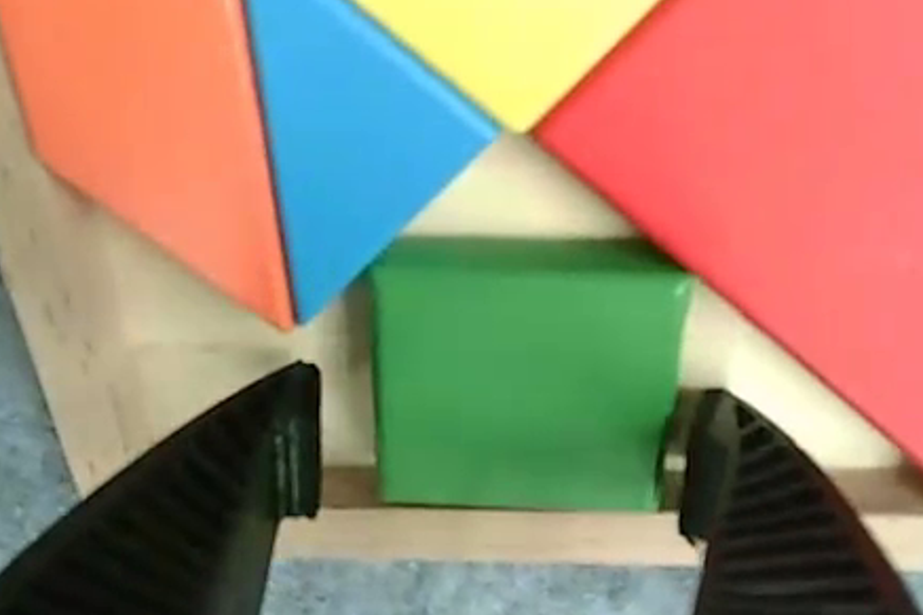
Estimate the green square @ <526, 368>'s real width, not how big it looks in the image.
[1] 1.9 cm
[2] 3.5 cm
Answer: 2
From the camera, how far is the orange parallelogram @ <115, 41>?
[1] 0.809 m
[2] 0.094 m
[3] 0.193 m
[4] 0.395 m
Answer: 2
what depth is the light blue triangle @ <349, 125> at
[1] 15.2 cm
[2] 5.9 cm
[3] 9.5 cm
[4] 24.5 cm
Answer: 3
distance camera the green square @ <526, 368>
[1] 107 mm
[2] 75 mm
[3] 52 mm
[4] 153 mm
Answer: 1
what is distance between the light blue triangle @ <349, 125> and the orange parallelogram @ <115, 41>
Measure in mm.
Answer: 24 mm.
